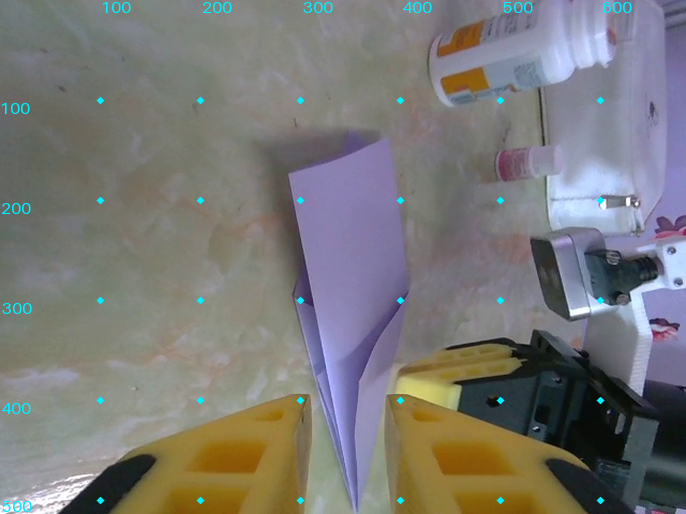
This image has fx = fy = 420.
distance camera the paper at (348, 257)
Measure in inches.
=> It's about 8.5 inches away.
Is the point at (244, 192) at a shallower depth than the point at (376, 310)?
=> yes
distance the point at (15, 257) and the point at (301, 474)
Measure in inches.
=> That's roughly 4.2 inches.
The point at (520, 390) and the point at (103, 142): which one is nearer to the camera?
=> The point at (103, 142) is closer to the camera.
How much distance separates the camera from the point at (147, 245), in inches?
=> It's 6.0 inches away.
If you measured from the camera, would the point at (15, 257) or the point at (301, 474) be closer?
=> The point at (301, 474) is in front.
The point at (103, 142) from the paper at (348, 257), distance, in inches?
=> The distance is about 4.7 inches.
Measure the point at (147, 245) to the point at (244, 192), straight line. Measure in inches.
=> That's roughly 1.9 inches.
